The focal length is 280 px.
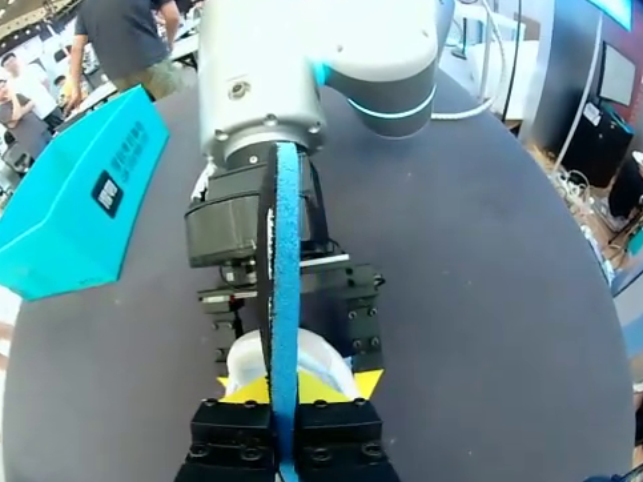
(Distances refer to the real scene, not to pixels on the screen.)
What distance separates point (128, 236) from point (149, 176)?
0.135 meters

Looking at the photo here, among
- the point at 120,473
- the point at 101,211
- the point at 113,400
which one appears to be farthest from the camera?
the point at 101,211

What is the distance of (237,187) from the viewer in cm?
15.9

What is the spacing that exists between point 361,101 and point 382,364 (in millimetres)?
218

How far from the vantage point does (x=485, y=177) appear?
1.095ft

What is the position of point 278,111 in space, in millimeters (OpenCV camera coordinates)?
(-24, -81, 161)

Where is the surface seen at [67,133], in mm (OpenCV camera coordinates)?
(-570, -271, 415)

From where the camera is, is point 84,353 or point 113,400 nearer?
point 113,400

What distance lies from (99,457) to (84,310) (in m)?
0.207

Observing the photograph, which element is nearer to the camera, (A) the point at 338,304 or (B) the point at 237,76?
(B) the point at 237,76

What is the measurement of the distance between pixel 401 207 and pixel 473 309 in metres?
0.140

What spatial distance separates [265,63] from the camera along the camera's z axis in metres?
0.163

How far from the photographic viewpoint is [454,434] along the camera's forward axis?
6.88 inches

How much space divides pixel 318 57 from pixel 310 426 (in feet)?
0.769

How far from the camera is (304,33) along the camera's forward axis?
17.8cm

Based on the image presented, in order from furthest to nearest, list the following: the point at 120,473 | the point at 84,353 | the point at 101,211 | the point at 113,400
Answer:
the point at 101,211 > the point at 84,353 > the point at 113,400 > the point at 120,473

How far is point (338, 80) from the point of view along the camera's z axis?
0.208 metres

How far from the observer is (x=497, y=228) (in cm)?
28.6

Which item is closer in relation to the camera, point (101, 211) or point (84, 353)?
point (84, 353)

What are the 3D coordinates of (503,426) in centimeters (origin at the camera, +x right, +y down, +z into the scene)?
(16.9, 15.5, 16.9)

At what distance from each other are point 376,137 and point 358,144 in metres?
0.032

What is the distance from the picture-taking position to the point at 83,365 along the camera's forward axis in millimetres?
234

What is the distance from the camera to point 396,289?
0.260 m
